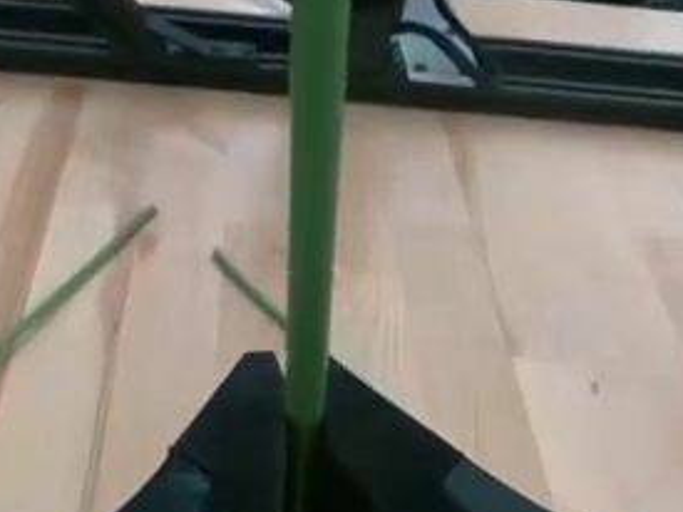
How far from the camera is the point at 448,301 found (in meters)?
0.417

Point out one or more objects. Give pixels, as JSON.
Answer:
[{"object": "green stem", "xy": [314, 95]}]

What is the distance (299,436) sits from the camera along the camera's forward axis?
0.087 meters

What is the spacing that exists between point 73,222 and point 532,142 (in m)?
0.295

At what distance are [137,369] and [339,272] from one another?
4.72 inches

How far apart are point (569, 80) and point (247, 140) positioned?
240mm

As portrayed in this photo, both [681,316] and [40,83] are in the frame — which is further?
[40,83]

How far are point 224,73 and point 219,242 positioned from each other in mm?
146

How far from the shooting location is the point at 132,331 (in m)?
0.363

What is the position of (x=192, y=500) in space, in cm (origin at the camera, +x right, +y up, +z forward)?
(-1.2, -2.0, 6.5)

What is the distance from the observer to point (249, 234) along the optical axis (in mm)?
425

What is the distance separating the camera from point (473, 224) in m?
0.465

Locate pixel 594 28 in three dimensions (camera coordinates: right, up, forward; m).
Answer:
(0.193, 0.177, 0.658)

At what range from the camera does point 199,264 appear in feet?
1.318

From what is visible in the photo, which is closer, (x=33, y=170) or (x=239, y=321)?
(x=239, y=321)

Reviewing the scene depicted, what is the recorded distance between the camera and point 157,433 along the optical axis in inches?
12.91

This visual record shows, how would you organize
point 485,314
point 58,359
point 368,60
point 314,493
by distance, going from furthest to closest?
point 368,60 → point 485,314 → point 58,359 → point 314,493

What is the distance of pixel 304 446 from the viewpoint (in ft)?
0.286
